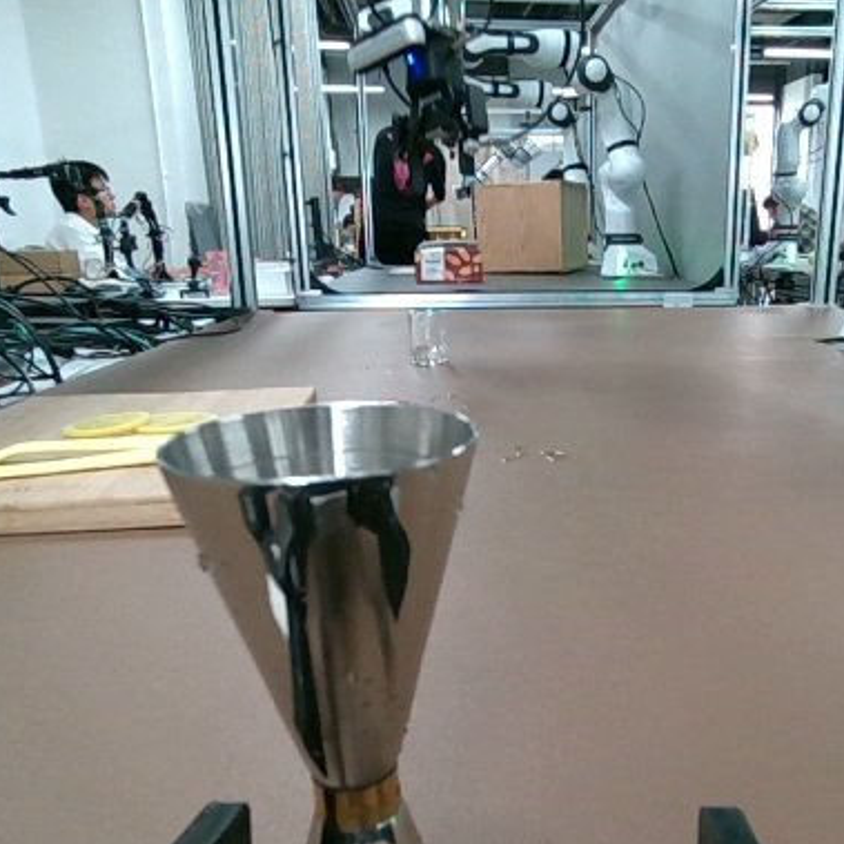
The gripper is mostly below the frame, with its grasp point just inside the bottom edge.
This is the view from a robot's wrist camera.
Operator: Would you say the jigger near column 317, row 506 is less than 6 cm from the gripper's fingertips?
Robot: No
